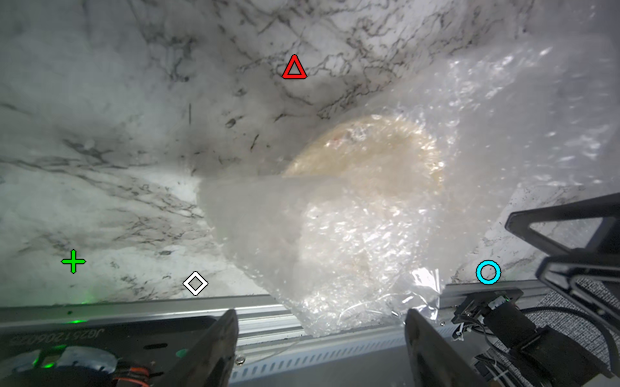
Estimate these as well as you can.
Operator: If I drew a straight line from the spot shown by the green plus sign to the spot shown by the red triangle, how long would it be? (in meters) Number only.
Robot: 0.170
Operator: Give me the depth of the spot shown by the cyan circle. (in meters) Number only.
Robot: 0.363
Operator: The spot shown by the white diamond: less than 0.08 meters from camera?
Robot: no
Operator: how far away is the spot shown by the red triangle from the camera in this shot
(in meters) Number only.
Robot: 0.120
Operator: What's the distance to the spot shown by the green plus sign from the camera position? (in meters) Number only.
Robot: 0.130
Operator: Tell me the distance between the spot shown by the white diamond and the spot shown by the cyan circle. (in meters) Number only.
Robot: 0.431
